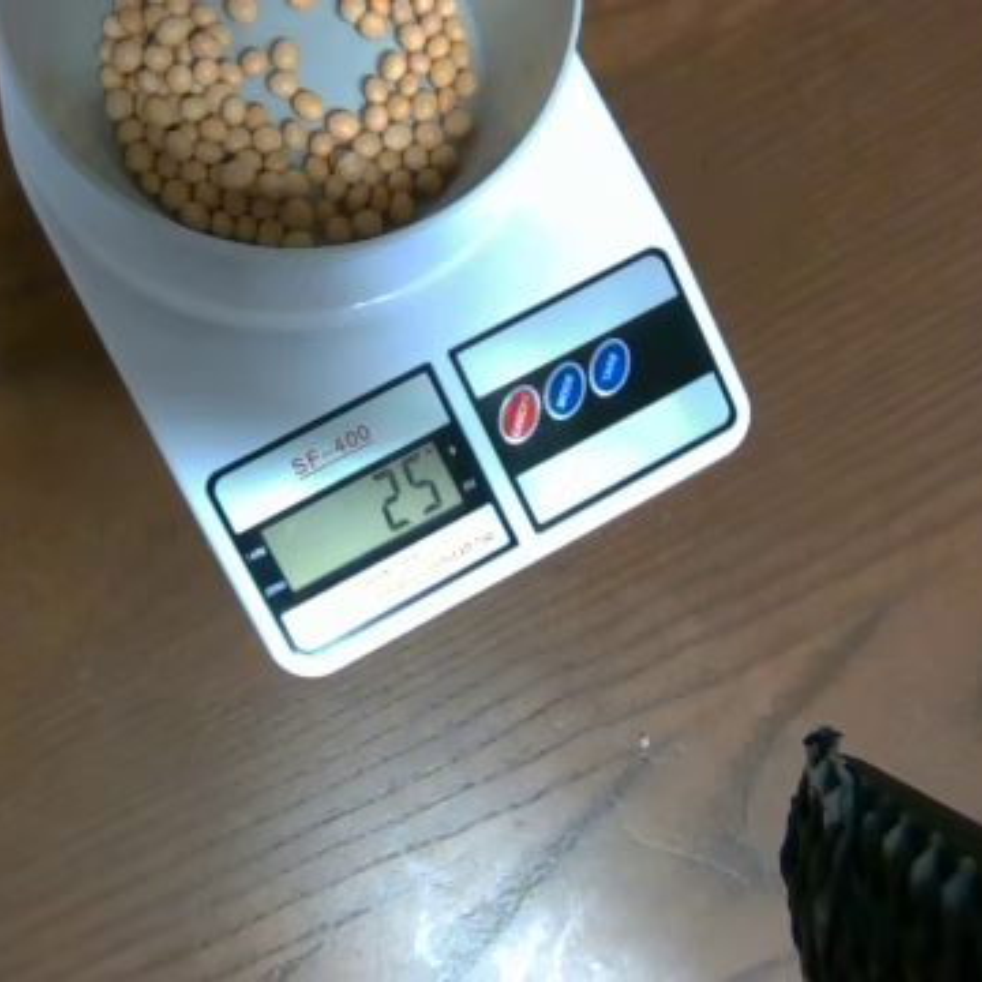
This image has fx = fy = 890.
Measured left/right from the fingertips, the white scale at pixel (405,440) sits 9 millimeters right.
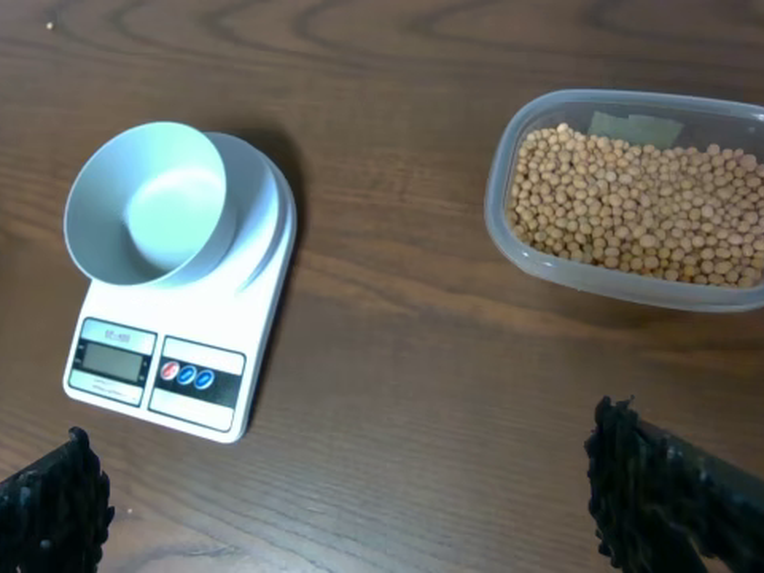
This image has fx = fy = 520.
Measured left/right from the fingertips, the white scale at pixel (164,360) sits 122 millimeters left.
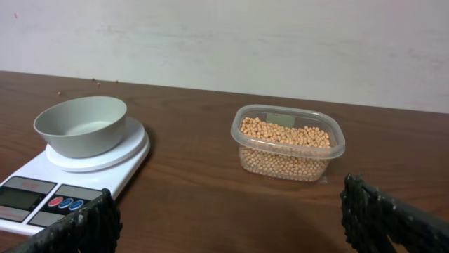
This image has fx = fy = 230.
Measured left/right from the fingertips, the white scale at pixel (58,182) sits 218 millimeters left.
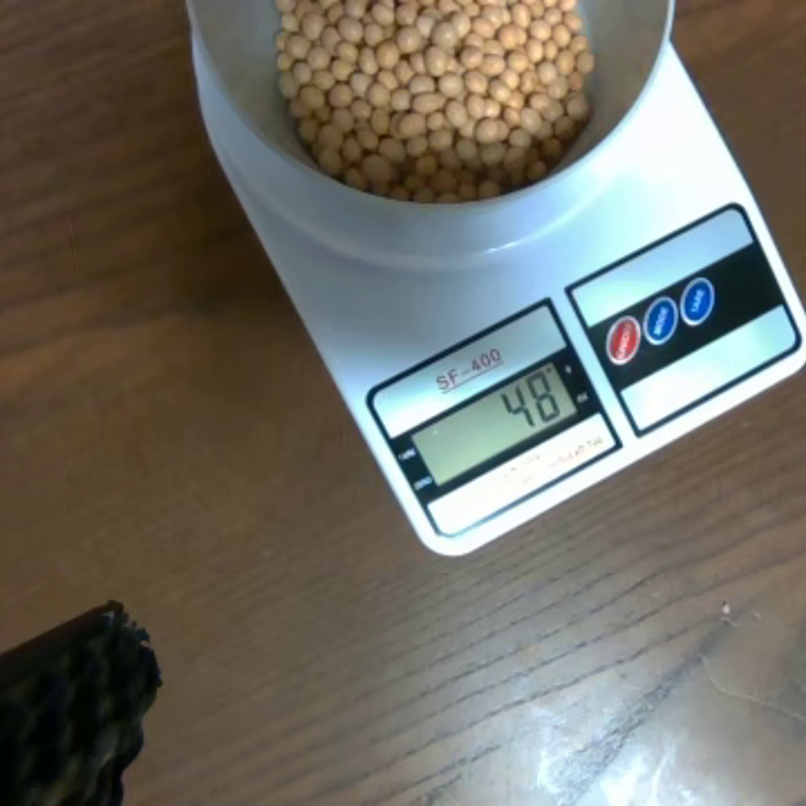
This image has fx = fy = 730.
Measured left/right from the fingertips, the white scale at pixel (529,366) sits 9 millimeters right.
